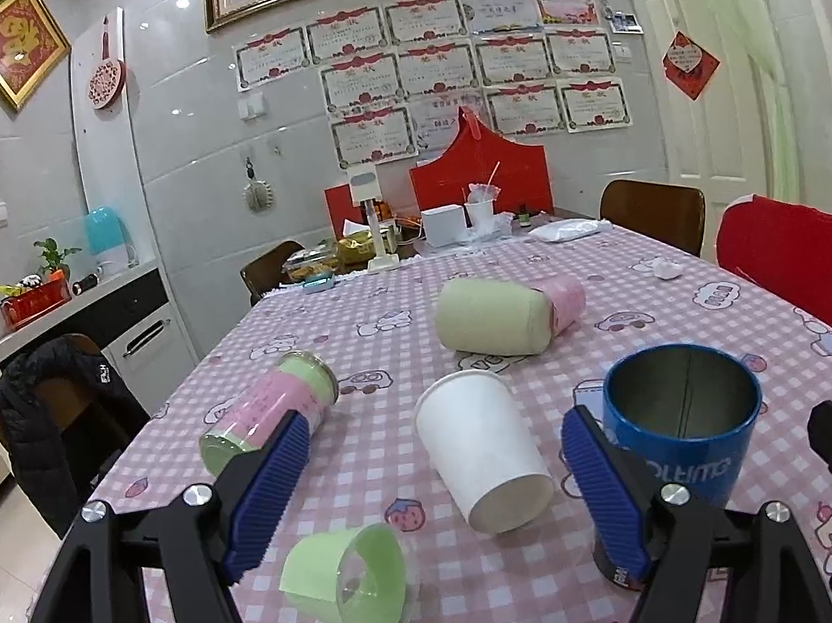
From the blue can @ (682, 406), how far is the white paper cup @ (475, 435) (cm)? Roughly 11.4 centimeters in a straight line.
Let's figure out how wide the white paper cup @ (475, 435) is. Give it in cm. It measures about 5.9 centimeters.
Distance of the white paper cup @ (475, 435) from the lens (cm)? About 21.6 centimeters.
